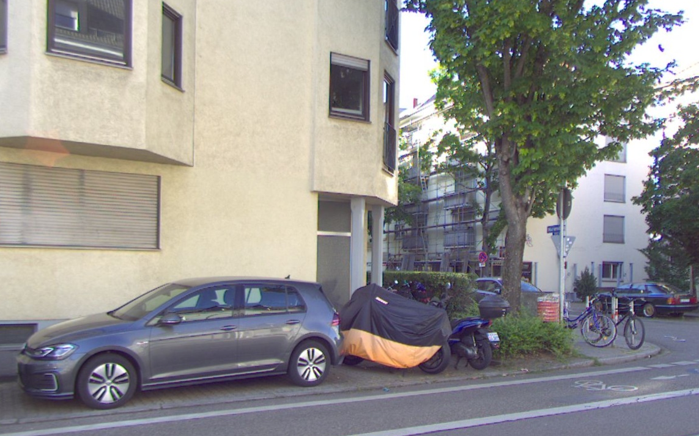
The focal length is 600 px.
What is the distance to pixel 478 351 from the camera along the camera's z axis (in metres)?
9.66

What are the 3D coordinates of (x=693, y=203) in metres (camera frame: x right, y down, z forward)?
(19.33, -0.81, 33.50)

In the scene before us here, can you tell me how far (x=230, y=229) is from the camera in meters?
11.5

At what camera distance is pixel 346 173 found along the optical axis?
12.6 m

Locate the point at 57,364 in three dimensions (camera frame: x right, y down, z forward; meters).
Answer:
(-3.20, 1.55, 6.57)

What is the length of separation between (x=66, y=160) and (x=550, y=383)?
8350 millimetres

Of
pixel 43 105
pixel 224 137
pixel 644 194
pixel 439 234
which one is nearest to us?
pixel 43 105

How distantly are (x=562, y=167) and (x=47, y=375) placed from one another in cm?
861

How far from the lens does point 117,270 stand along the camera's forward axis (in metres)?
10.5

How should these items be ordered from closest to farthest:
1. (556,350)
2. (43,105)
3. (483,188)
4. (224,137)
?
(43,105) < (556,350) < (224,137) < (483,188)

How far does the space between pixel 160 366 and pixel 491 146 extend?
22.9ft

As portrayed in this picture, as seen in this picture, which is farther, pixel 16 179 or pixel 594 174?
pixel 594 174

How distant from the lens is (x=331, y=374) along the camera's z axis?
8782 mm

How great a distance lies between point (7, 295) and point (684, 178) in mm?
28975

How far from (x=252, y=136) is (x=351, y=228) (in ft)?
9.14

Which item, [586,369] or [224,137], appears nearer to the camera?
[586,369]

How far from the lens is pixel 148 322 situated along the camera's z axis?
7201mm

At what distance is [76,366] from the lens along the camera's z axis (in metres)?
6.72

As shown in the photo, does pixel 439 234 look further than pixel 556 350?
Yes

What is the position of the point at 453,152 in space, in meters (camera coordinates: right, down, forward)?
(6.40, -3.79, 37.28)

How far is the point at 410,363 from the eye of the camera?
9783 mm

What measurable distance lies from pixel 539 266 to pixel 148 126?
33.5 meters

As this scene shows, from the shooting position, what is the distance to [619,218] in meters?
42.3
